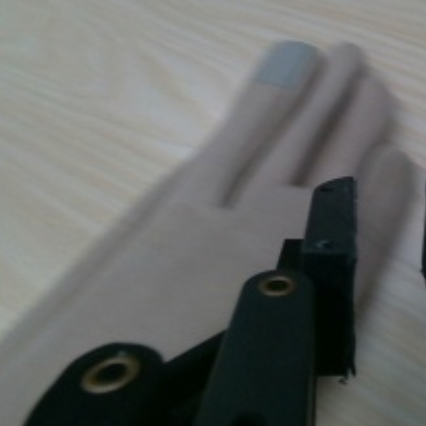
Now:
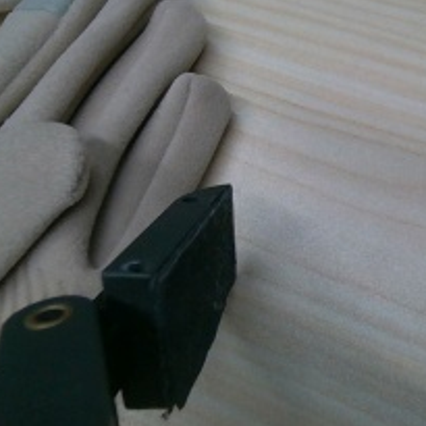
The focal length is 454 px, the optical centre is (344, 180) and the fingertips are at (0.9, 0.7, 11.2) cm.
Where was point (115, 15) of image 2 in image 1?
[327, 90]
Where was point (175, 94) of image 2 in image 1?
[374, 161]
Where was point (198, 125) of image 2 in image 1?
[390, 189]
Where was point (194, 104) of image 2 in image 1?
[387, 170]
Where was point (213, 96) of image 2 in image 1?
[400, 163]
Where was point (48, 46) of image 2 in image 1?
[280, 116]
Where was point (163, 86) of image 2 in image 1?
[364, 153]
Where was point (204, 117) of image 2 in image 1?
[394, 181]
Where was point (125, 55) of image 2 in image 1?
[337, 126]
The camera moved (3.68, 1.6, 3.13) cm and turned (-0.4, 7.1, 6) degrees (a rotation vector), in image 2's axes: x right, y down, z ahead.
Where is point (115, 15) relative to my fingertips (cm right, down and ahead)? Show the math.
Same point in image 1: (327, 90)
Lens distortion: small
Without the rotation = (327, 90) rotated by (0.4, -7.1, -6) degrees = (260, 91)
Disparity in x = 260 - 115 = 145 px
Pixels from centre = 260 - 344 = -84 px
Depth = (focal length * move right - pixels from centre * move ahead) / disparity = (454 * 3.68 - (-84) * 3.13) / 145 = (1670.72 - (-262.92)) / 145 = 1933.64 / 145 = 13.3 cm
Right of the camera = (x - centre x) * depth / focal length = (115 - 344) * 13.3 / 454 = -6.7 cm
Down from the camera = (y - centre y) * depth / focal length = (15 - 180) * 13.3 / 454 = -4.8 cm
From the fingertips = (right, down, depth) - fingertips = (-6.7, -4.8, 13.3) - (0.9, 0.7, 11.2) = (-7.6, -5.5, 2.1) cm
Would the fingertips close on that exact spot? no
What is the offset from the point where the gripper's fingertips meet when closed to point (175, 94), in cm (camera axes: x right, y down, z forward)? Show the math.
Same point in image 1: (374, 161)
Lens distortion: small
Without the rotation = (374, 161) rotated by (0.4, -7.1, -6) degrees = (315, 158)
Disparity in x = 315 - 175 = 140 px
Pixels from centre = 315 - 344 = -29 px
Depth = (focal length * move right - pixels from centre * move ahead) / disparity = (454 * 3.68 - (-29) * 3.13) / 140 = (1670.72 - (-90.77)) / 140 = 1761.49 / 140 = 12.6 cm
Right of the camera = (x - centre x) * depth / focal length = (175 - 344) * 12.6 / 454 = -4.7 cm
Down from the camera = (y - centre y) * depth / focal length = (94 - 180) * 12.6 / 454 = -2.4 cm
From the fingertips = (right, down, depth) - fingertips = (-4.7, -2.4, 12.6) - (0.9, 0.7, 11.2) = (-5.6, -3.1, 1.4) cm
Would the fingertips close on that exact spot? no
